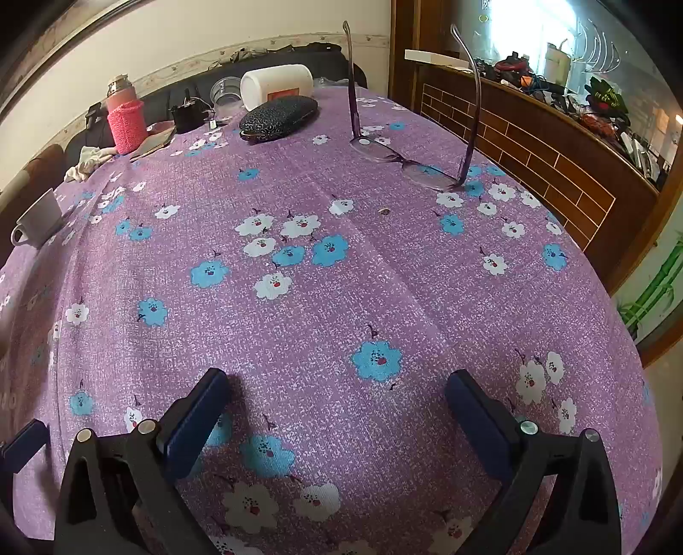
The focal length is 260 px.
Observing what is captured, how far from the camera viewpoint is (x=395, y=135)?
26.5 centimetres

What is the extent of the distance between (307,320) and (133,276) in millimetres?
140

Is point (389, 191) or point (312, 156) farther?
point (312, 156)

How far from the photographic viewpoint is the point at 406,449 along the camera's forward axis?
3.66 inches

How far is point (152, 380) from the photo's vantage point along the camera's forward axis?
10.9cm

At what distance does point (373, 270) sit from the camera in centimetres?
15.1

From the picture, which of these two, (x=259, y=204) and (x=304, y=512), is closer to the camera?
(x=304, y=512)

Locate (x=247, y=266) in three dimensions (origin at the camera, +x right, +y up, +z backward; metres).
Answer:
(-0.055, 0.017, -0.155)

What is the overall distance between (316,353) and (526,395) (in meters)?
0.112

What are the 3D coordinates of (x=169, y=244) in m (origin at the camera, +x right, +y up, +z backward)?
(-0.130, 0.039, -0.170)

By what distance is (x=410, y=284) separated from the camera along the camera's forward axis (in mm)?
145

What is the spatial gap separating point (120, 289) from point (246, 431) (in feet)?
0.475

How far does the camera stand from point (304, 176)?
215 mm

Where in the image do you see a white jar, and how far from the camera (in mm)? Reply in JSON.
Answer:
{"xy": [278, 86], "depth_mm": 319}

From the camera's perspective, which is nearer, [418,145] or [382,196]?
[382,196]

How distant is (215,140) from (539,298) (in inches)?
16.23

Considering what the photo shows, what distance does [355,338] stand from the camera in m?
0.126

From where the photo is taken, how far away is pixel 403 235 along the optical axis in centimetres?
17.0
